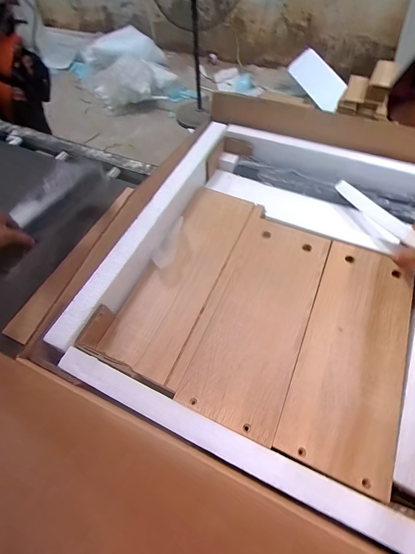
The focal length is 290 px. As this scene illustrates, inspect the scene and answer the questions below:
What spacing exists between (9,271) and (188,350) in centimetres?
31.3

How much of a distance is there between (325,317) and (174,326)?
0.197 metres

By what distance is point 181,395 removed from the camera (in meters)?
0.333

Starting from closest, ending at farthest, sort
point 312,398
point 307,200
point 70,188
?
point 312,398, point 307,200, point 70,188

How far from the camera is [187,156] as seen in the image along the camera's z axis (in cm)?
48.5

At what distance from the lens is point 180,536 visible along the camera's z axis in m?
0.253

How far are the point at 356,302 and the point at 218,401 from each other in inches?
8.82

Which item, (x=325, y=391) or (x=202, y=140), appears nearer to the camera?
(x=325, y=391)

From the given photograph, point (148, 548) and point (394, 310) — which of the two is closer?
point (148, 548)

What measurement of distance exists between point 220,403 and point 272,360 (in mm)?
80

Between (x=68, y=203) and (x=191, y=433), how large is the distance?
524 mm

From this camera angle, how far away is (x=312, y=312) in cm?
38.3

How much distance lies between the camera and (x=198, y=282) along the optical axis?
0.414 m

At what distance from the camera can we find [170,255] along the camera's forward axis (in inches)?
16.94

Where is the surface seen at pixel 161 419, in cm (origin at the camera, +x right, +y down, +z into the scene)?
(-4.4, 13.4, 27.3)

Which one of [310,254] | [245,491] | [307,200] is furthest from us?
[307,200]

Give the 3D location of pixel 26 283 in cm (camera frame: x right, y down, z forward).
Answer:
(-35.7, 1.2, 56.9)

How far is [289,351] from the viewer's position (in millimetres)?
357

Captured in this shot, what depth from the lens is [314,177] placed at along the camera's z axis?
1.636 ft

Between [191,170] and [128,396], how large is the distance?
0.355 m

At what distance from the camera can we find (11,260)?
0.446 metres

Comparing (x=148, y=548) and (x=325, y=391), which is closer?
(x=148, y=548)

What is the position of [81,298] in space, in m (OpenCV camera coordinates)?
(-0.151, 0.026, 0.348)
